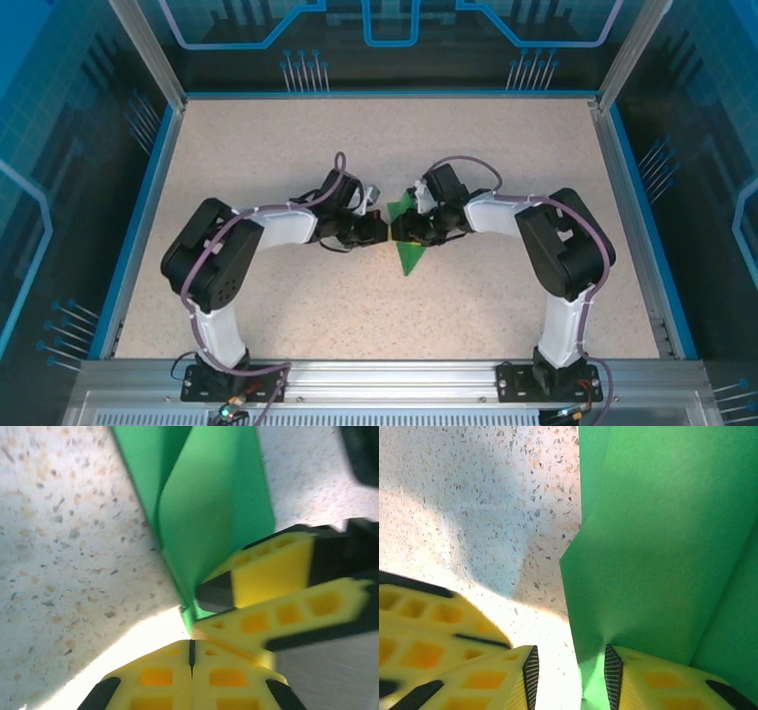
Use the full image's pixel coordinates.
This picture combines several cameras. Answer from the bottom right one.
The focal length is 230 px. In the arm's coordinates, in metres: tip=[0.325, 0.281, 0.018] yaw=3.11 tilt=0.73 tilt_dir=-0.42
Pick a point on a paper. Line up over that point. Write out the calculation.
Paper: pixel (657, 544)
Spot straight below the gripper: (585, 647)
Gap right in the picture ~ 0.029 m
Gap up in the picture ~ 0.046 m
Picture right, in the arm's axes = (cos(yaw), sin(yaw)) = (cos(3.11), sin(3.11)) = (-1.000, 0.032)
Picture up, in the arm's axes = (-sin(yaw), cos(yaw)) = (-0.032, -1.000)
Move = gap right * picture right + gap up * picture up = 0.029 * (-1.000, 0.032) + 0.046 * (-0.032, -1.000) = (-0.030, -0.045) m
New position = tip + move = (0.325, 0.281) + (-0.030, -0.045) = (0.295, 0.236) m
Length of the move = sqrt((-0.030)**2 + (-0.045)**2) = 0.054 m
Lined up to begin with (within 0.02 m)? 0.054 >= 0.02, so no
